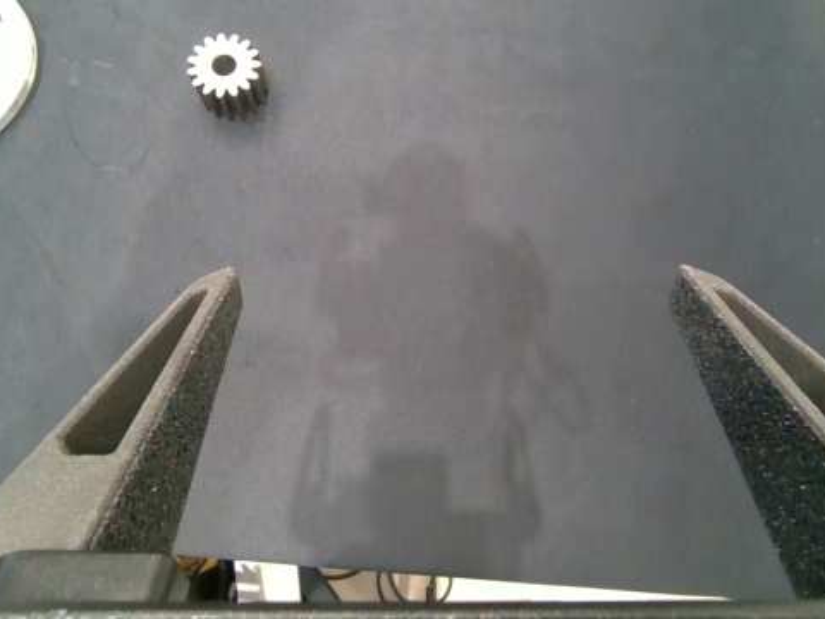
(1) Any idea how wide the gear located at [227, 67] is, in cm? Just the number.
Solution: 4.0
